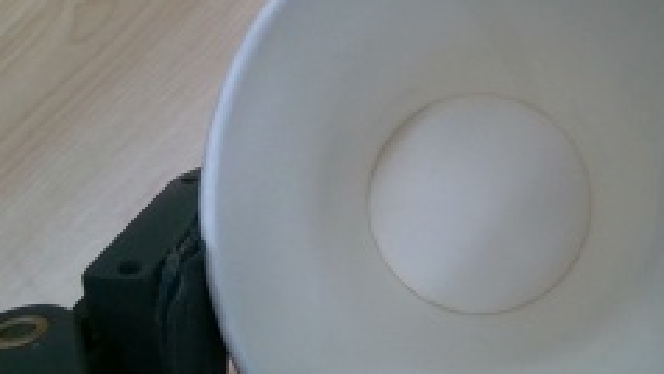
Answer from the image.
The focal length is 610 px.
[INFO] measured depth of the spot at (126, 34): 20.7 cm
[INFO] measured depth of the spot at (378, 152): 13.3 cm
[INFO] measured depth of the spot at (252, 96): 8.4 cm
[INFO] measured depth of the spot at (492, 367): 10.0 cm
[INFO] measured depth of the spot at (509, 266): 13.0 cm
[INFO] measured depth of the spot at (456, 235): 13.4 cm
